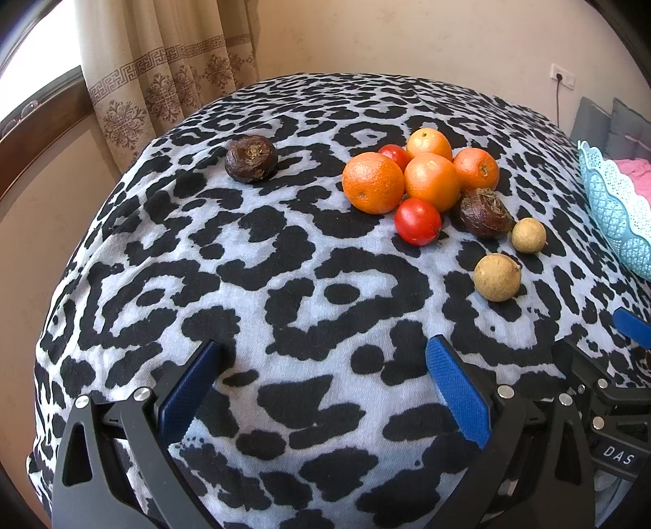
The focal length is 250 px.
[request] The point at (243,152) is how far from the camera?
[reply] 174 millimeters
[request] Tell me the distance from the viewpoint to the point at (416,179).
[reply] 134 millimeters
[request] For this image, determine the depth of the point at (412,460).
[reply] 74 millimeters
